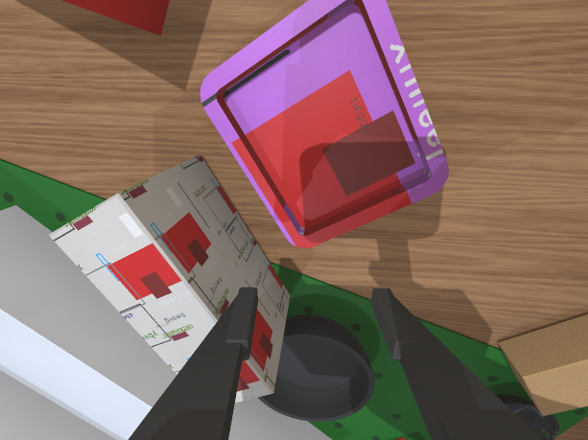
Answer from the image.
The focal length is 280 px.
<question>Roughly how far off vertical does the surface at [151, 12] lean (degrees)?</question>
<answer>0 degrees</answer>
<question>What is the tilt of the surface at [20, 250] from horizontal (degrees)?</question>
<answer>90 degrees</answer>
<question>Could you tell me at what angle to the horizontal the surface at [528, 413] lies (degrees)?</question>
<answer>0 degrees</answer>
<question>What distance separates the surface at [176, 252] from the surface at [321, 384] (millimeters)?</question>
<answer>152 mm</answer>
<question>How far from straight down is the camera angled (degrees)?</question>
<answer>25 degrees</answer>
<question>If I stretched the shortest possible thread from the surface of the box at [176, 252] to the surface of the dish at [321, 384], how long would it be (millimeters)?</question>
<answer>9 mm</answer>
